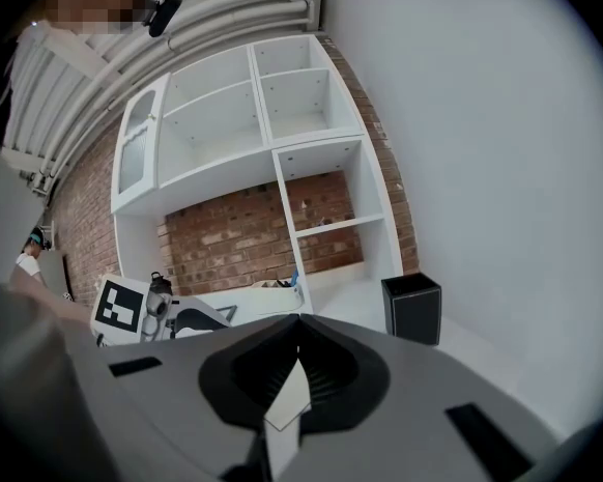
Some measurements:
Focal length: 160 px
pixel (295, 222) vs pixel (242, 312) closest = pixel (242, 312)
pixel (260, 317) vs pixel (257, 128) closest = pixel (260, 317)
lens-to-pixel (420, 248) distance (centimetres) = 68.4
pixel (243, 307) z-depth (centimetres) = 61.1
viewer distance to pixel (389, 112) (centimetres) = 59.4
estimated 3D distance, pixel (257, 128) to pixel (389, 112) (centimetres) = 66.0
